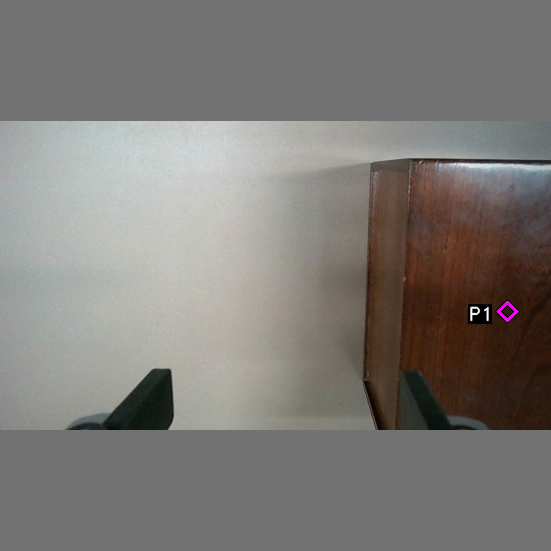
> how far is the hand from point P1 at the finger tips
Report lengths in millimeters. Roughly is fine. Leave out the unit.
298
